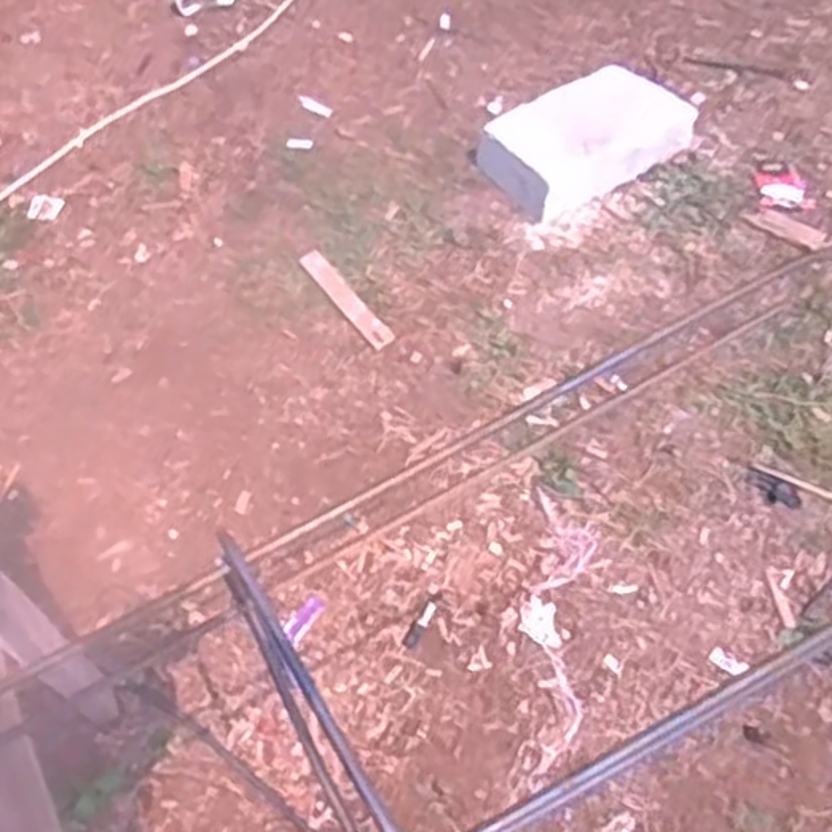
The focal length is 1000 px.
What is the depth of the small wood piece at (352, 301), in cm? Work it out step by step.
Edge pixels: (305, 254), (388, 346)
Real size ≈ 21.9 cm
Size in the image = √((388 - 305)² + (346 - 254)²) = 124 px
Distance from the camera = focal length · real size / size in the image = 1000 · 21.9 / 124 = 176.6 cm
